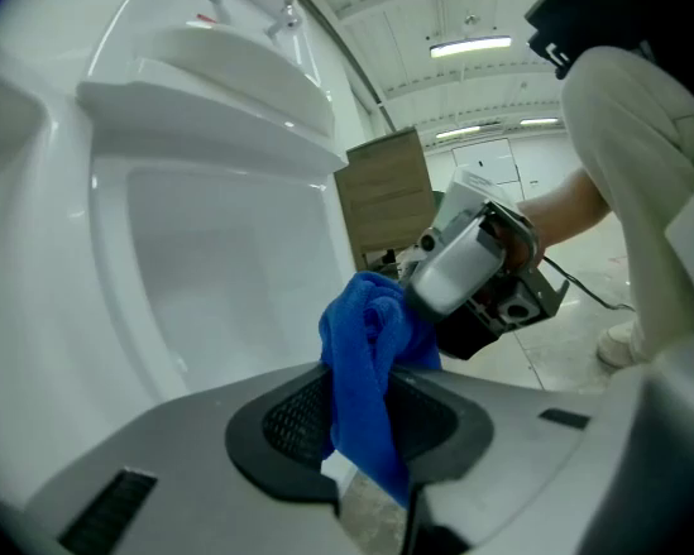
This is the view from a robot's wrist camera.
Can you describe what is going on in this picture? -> A gripper holds a bunched blue cloth next to a glossy white fixture that looks like a tub or basin. To the right, a person in light-coloured pants has a hand on a device, with a cable visible nearby. Behind them is a bright room with white walls and ceiling lights.
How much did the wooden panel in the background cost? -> The photo can't tell me what it cost.
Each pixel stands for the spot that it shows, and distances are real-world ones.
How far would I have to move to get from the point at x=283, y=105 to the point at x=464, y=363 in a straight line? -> about 19.2 in
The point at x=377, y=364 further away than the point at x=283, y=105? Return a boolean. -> false
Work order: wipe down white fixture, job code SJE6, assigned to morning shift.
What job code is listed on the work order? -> The job code is SJE6.
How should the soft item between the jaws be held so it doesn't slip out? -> Pinch it firmly through its bunched middle.
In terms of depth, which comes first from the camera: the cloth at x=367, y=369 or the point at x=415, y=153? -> the cloth at x=367, y=369
